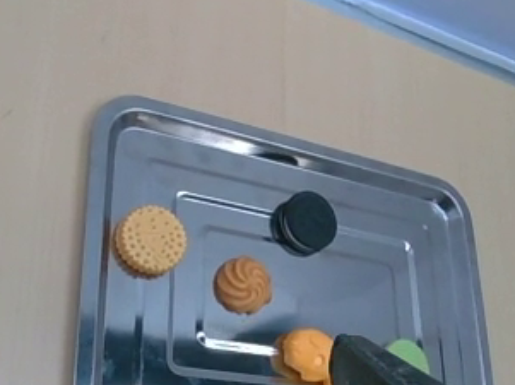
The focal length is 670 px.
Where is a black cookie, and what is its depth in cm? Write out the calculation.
Pixel: (305, 221)
Opposite edges: (285, 202), (328, 245)
Size in pixels = √((328 − 285)² + (245 − 202)²) = 61 px
Physical size ≈ 4.6 cm
Distance = focal length × physical size / size in pixels = 670 × 4.6 / 61 = 50.5 cm
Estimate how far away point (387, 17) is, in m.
0.652
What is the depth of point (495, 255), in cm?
60.5
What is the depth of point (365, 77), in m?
0.605
